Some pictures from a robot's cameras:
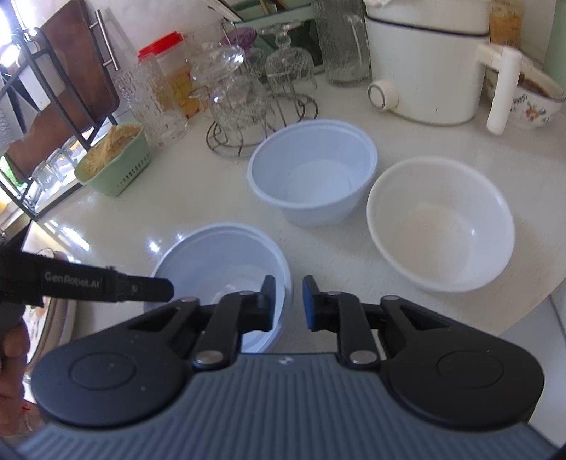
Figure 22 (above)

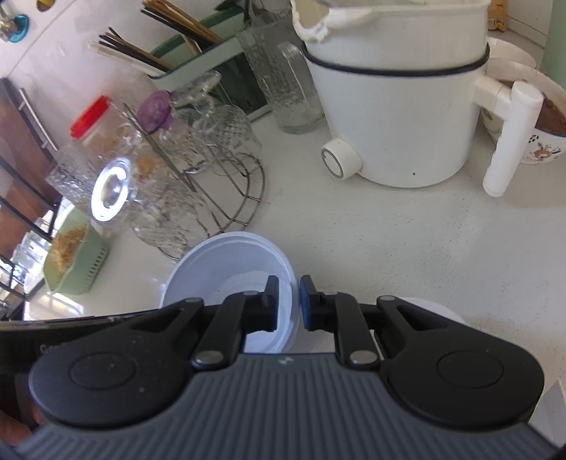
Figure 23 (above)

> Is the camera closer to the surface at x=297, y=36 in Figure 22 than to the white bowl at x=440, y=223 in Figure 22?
No.
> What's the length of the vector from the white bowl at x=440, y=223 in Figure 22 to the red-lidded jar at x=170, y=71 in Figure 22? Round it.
Roughly 0.46 m.
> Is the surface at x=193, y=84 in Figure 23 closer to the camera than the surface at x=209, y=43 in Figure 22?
Yes.
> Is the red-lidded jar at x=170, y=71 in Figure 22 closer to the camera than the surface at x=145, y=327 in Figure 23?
No.
